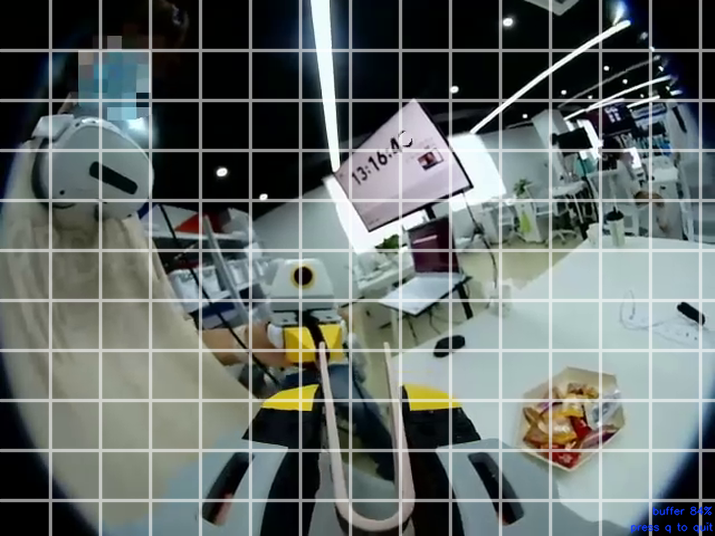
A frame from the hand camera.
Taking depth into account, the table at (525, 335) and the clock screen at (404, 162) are 0.682 metres apart.
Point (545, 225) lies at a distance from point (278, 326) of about 4.150 metres.
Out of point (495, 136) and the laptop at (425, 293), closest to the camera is the laptop at (425, 293).
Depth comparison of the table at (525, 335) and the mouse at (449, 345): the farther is the mouse.
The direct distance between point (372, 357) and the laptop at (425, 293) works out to 1.771 metres.
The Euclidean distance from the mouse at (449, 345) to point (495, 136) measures 5.921 metres.
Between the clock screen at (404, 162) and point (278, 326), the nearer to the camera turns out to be point (278, 326).
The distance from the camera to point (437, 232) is 0.904 metres.
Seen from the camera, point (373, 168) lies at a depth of 0.879 metres.
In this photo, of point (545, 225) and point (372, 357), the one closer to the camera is point (372, 357).
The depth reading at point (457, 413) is 0.073 metres.
